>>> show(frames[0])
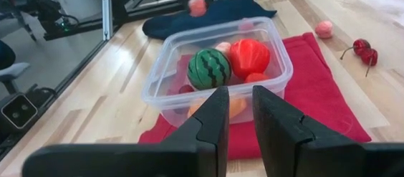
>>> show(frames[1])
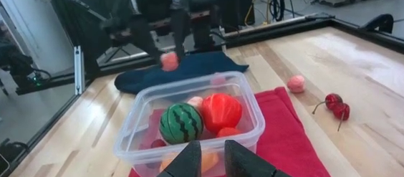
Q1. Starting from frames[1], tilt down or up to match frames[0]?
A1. down

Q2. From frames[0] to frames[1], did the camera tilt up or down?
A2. up

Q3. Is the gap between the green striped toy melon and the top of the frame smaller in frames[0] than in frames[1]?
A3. yes

